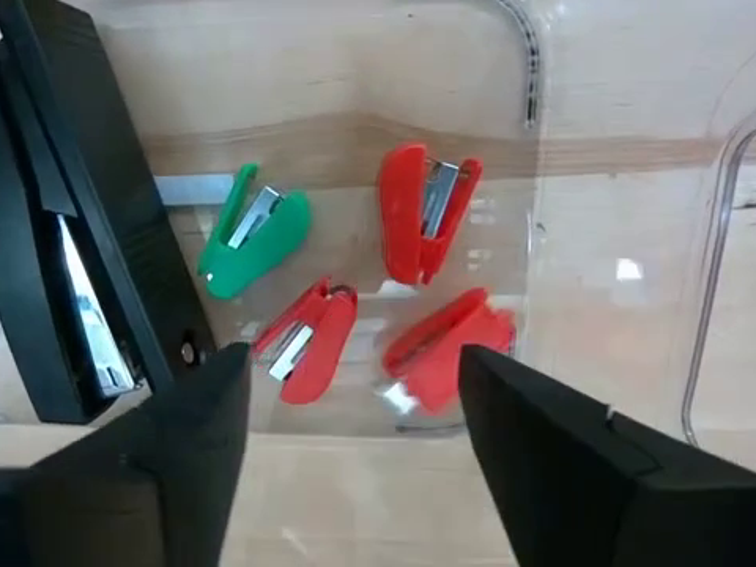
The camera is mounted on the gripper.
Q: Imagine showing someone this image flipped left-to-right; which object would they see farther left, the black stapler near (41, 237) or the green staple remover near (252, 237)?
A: the green staple remover
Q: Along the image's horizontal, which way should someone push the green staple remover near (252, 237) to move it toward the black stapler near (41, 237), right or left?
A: left
